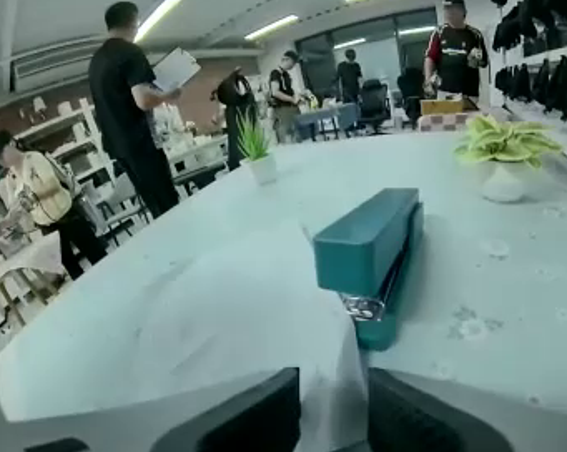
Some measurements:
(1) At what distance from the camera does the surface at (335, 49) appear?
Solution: Around 461.4 cm.
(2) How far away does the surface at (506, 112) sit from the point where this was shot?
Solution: Around 128.1 cm.
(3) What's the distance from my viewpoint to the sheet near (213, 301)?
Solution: Around 19.6 cm.
